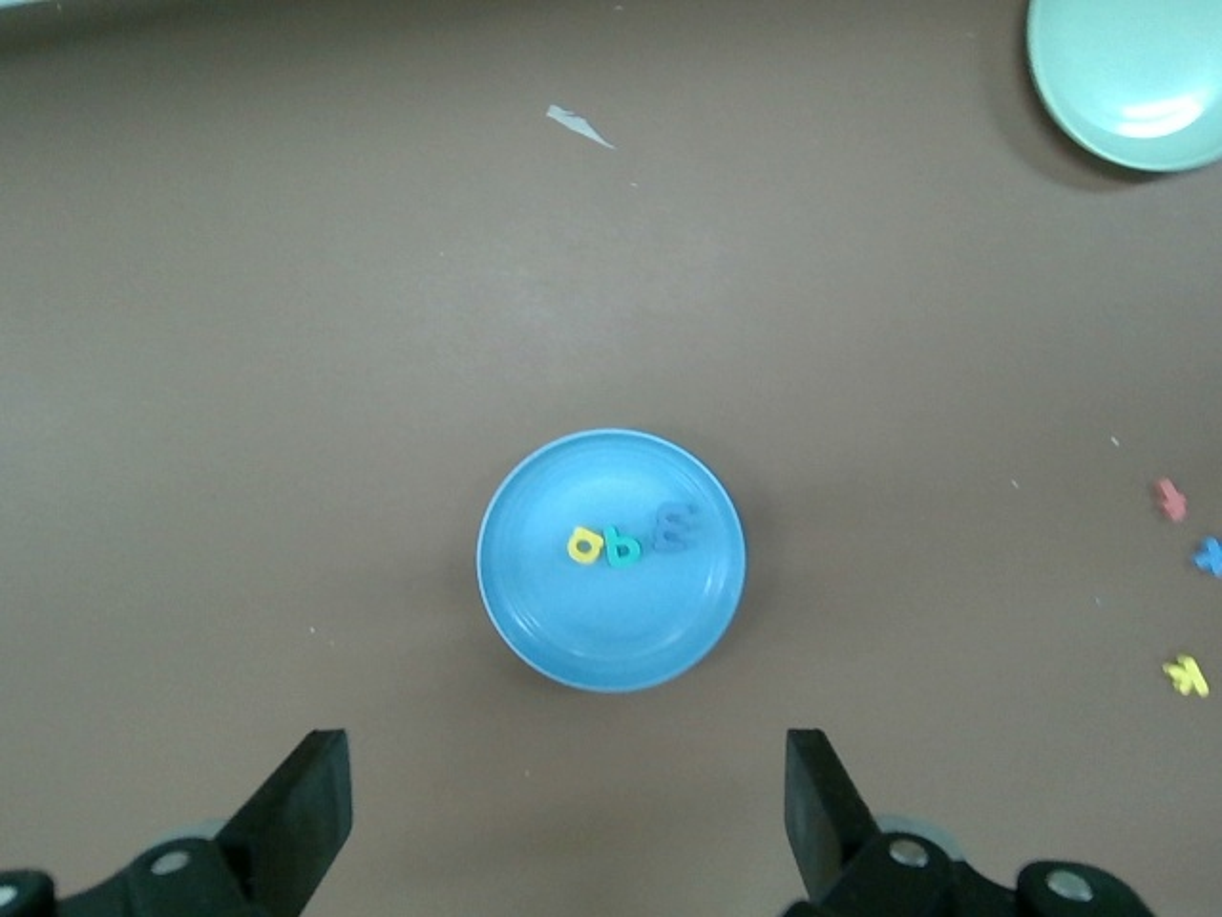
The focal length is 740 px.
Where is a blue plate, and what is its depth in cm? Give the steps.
Location: (613, 549)
Edges: (478, 560), (745, 560)
Apparent size = 745 - 478 = 267 px
Actual size ≈ 19.7 cm
Depth = focal length · actual size / apparent size = 740 · 19.7 / 267 = 54.6 cm
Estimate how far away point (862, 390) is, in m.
0.563
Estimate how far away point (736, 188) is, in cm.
54.8
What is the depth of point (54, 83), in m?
0.529
